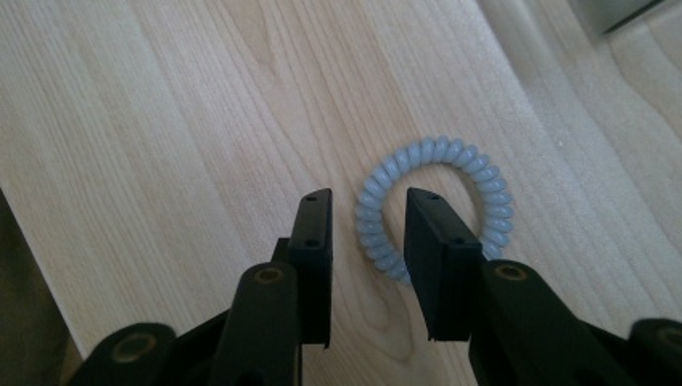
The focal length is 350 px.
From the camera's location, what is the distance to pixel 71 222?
136 millimetres

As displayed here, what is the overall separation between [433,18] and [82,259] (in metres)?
0.160

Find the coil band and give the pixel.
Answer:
[494,198]

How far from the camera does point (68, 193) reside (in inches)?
5.34

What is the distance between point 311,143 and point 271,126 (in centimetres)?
1.6

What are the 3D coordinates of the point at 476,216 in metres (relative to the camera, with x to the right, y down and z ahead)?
(0.048, 0.008, 0.122)

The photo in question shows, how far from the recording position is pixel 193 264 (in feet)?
0.435

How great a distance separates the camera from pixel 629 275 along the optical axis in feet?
0.389

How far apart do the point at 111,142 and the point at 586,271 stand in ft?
0.589

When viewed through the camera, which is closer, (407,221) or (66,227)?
(407,221)

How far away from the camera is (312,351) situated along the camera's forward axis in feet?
0.424

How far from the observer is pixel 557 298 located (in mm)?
60

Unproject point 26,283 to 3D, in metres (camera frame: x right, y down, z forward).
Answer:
(-0.145, 0.042, 0.160)

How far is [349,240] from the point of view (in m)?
0.127

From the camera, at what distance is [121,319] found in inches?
5.33
